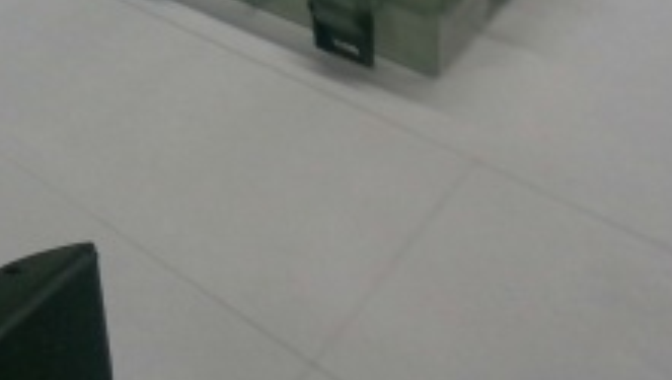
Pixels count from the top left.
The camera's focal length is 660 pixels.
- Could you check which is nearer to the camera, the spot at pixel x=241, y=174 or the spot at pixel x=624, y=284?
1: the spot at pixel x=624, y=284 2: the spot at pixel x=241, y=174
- 1
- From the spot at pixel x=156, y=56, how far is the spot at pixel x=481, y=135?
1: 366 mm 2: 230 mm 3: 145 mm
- 3
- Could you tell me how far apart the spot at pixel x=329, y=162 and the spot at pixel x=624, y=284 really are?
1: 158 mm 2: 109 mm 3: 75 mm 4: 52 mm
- 2
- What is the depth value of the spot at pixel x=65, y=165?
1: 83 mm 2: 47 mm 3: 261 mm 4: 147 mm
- 3
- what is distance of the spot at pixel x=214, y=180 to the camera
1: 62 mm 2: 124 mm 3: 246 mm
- 3
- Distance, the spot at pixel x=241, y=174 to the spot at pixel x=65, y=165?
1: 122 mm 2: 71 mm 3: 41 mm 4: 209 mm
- 2
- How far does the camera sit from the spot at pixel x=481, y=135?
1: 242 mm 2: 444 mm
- 1
